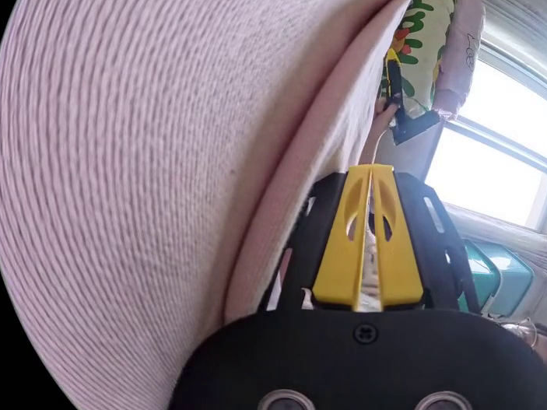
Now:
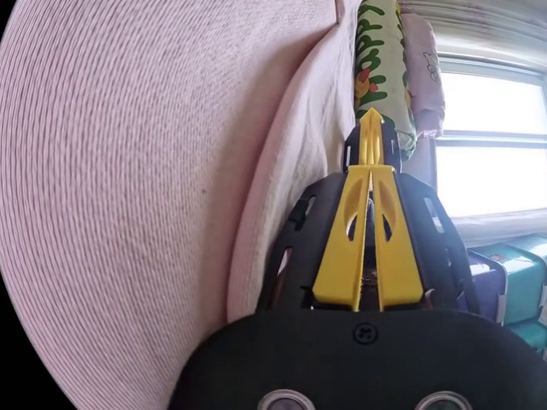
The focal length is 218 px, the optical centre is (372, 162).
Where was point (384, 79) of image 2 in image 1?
[420, 45]
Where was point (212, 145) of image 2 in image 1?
[252, 113]
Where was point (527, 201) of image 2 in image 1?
[507, 212]
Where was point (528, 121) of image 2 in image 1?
[539, 141]
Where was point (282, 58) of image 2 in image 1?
[353, 9]
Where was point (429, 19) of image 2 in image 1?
[486, 4]
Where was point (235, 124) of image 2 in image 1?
[283, 86]
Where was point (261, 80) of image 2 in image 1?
[324, 33]
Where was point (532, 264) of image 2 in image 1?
[488, 272]
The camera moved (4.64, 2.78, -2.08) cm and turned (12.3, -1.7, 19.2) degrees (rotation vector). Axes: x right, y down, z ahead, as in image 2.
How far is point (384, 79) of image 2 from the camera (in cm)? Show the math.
Same point in image 1: (420, 45)
Lens distortion: too large to triangulate
Depth: about 97.1 cm
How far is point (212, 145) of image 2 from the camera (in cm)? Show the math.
Same point in image 1: (252, 113)
Lens distortion: too large to triangulate
Depth: about 11.9 cm
